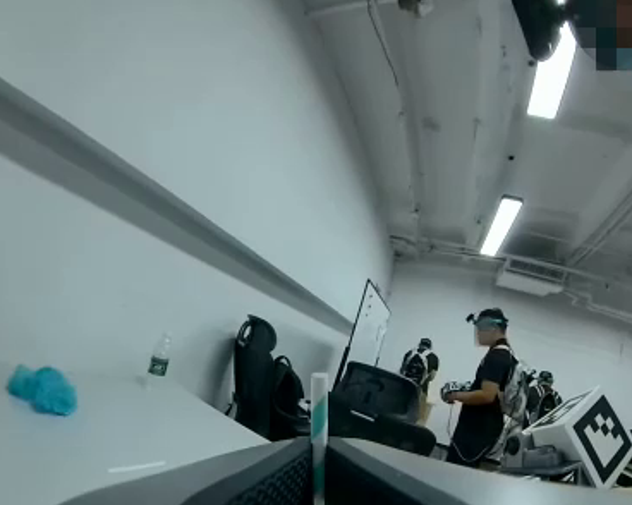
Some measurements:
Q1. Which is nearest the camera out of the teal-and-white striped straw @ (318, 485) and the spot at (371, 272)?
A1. teal-and-white striped straw @ (318, 485)

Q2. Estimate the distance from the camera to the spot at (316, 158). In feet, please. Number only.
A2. 6.3

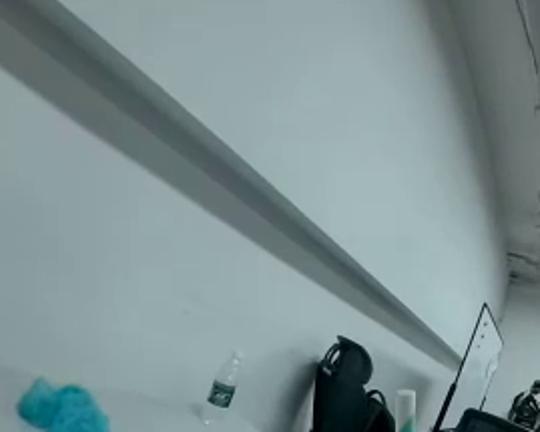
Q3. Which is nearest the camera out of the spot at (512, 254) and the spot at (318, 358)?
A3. spot at (318, 358)

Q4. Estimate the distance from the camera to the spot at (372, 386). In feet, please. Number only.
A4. 5.6

